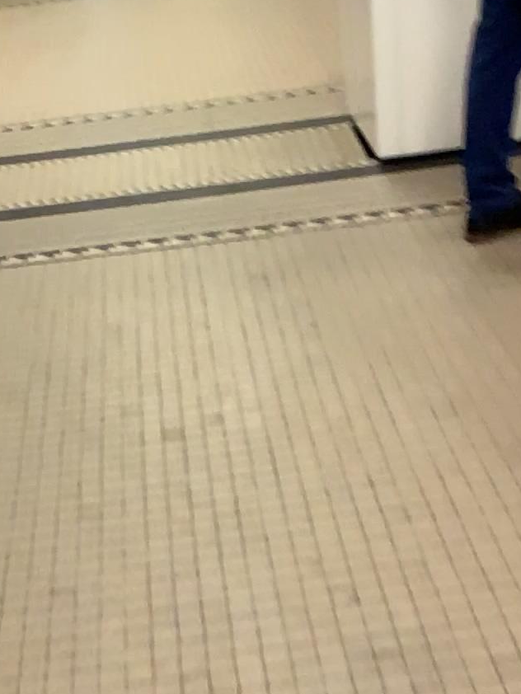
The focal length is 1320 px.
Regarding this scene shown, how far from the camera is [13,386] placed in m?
3.08

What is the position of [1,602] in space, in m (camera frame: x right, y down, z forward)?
(-0.46, 0.45, 2.32)

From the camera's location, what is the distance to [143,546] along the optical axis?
2.45 m

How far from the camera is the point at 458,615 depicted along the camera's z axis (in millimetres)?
2201

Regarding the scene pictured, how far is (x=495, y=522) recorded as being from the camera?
244 centimetres

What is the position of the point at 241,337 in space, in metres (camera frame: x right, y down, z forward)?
(-0.05, -0.02, 3.24)

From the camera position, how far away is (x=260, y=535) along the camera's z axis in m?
2.46

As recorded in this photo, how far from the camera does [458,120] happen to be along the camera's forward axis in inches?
159

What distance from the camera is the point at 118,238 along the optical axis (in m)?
3.92

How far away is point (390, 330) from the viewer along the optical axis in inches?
125

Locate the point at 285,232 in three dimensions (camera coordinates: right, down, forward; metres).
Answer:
(0.07, -0.34, 3.85)

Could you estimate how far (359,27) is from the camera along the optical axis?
4.18 meters
